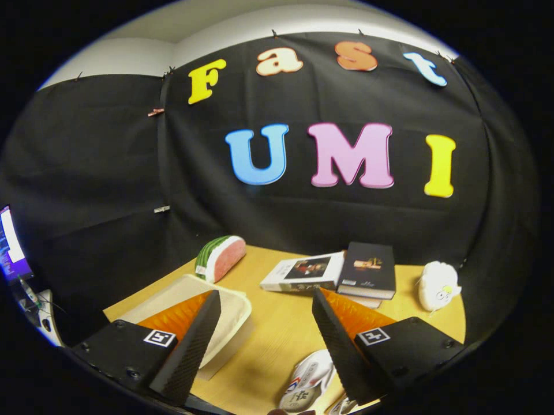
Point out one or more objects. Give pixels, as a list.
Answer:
- white shoe (308, 380)

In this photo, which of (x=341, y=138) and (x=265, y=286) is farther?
(x=341, y=138)

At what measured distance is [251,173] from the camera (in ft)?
2.928

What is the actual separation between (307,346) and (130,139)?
1.398 m

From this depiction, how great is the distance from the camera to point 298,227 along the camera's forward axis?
0.872 m

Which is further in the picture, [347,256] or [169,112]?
[169,112]

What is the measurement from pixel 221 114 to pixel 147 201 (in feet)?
2.427

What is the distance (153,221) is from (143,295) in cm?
61.7

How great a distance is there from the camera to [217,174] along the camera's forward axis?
94.4 cm

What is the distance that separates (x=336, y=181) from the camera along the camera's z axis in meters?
0.762

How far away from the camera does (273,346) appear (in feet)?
1.142

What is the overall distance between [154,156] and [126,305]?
101.6 centimetres

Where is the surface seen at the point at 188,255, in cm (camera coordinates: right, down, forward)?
(-59.3, 36.5, 114.3)

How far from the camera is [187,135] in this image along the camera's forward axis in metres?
0.942

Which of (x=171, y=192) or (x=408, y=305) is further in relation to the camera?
(x=171, y=192)

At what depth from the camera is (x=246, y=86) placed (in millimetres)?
763

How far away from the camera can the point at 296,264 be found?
63.3 centimetres

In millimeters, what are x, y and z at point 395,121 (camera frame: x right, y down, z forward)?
(496, -418, 596)
